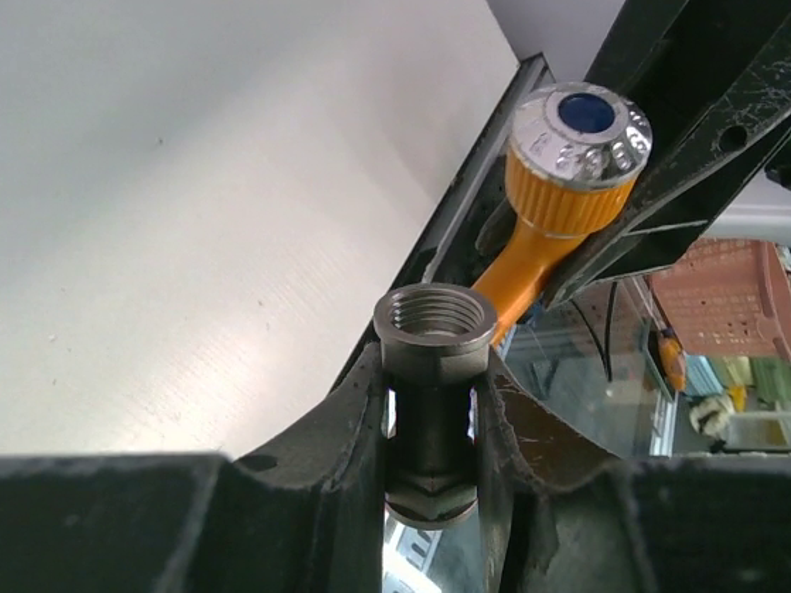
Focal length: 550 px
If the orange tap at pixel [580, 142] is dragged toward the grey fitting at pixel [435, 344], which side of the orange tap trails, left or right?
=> right
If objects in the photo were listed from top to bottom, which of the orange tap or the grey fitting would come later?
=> the grey fitting
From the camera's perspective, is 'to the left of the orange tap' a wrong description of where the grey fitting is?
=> no
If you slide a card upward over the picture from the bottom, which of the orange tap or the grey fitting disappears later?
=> the orange tap
